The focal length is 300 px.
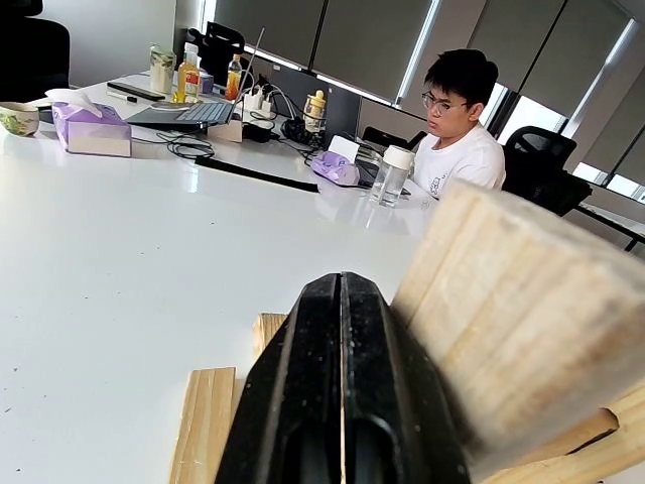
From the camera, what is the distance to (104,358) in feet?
0.794

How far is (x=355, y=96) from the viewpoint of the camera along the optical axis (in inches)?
33.22

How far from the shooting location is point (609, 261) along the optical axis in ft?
0.160

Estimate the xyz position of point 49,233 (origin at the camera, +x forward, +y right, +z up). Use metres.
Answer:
(0.338, -0.314, 0.031)

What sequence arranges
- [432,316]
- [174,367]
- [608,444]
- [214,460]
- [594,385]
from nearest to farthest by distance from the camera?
[594,385]
[432,316]
[608,444]
[214,460]
[174,367]

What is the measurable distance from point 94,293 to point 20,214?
0.555 feet

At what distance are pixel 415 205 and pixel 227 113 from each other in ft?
1.999

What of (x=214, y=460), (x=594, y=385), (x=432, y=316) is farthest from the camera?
(x=214, y=460)

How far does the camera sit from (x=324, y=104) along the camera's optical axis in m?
1.371

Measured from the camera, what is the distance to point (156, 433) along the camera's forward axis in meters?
0.210

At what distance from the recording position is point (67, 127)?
1.625 feet

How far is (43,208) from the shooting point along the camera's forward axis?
372 millimetres

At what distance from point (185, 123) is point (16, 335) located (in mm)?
669

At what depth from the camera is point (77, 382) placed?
0.220 meters

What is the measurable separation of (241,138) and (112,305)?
0.738 meters

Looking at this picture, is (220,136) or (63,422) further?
(220,136)

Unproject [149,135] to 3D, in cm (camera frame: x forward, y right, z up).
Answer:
(69.8, -41.9, 28.7)

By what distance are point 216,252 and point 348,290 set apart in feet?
1.204

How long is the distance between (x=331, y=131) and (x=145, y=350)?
3.062 ft

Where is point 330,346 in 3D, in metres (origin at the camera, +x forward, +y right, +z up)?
(0.064, -0.001, -0.018)

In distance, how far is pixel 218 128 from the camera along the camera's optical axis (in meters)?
0.858

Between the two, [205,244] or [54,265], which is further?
[205,244]

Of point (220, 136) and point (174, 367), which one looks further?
point (220, 136)
